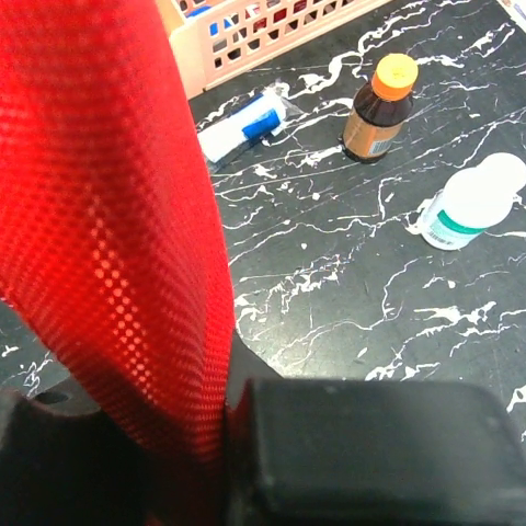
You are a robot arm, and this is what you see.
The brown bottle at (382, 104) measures 4.2cm across.
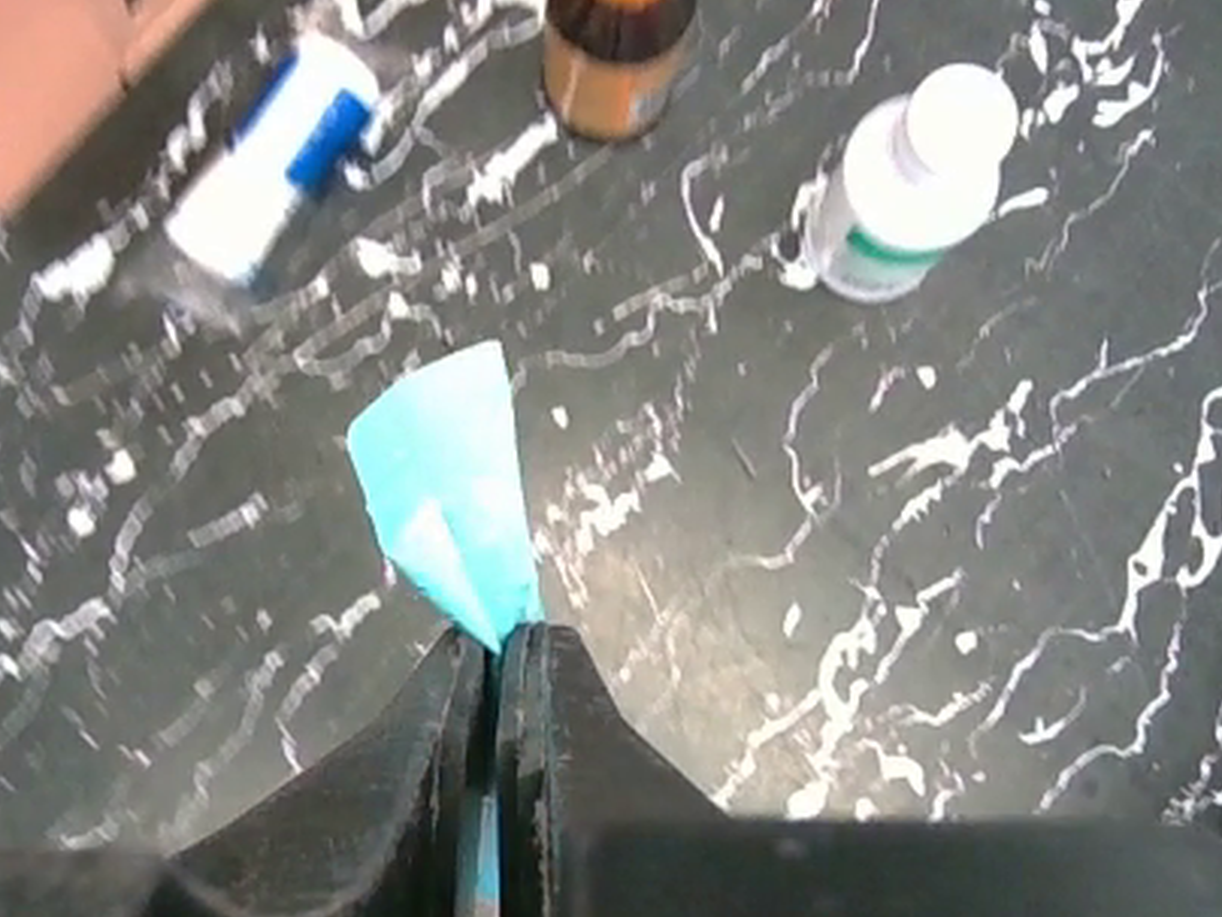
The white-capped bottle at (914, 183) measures 4.6cm across.
